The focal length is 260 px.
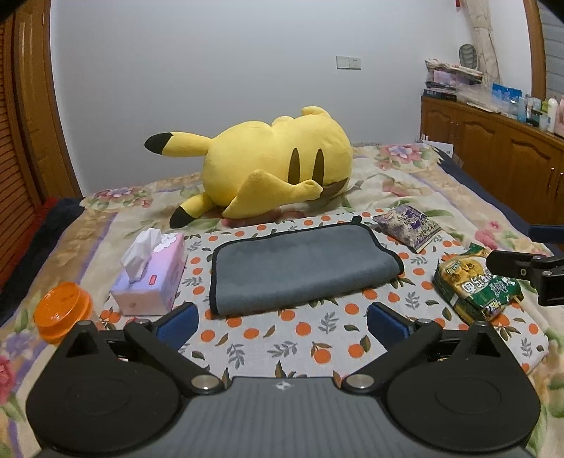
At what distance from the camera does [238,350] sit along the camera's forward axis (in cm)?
31.6

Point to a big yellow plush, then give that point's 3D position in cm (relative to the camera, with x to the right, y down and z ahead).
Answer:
[275, 165], at (-2.1, -18.5, 59.7)

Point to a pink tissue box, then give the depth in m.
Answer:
[152, 278], 0.356 m

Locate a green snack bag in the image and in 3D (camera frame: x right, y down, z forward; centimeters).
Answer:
(475, 288), at (28.3, 6.6, 30.9)

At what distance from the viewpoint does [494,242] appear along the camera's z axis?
485mm

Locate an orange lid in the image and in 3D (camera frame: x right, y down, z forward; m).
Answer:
(63, 310), at (-0.232, 0.070, 0.195)

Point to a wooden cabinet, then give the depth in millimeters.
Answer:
(494, 148), 1032 millimeters

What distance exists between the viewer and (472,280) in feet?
1.054

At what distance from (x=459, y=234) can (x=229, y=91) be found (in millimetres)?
1473

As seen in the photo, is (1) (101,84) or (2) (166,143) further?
(1) (101,84)

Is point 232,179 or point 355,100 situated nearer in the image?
point 232,179

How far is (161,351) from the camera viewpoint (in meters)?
0.073

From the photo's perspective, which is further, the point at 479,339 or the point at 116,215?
the point at 116,215

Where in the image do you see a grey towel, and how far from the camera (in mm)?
(302, 267), 423 mm

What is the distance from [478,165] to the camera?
1201mm

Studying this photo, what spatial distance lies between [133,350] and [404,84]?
206.4 cm

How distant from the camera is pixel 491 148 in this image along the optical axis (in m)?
1.051

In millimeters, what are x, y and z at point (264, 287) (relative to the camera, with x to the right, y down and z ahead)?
(-30, 64, 384)

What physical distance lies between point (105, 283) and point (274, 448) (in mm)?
559

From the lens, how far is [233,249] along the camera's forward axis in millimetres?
490

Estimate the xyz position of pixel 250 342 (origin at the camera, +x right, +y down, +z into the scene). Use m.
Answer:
(-0.044, 0.129, 0.324)

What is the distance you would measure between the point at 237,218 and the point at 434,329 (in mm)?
580

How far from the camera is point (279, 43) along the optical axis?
4.136 ft
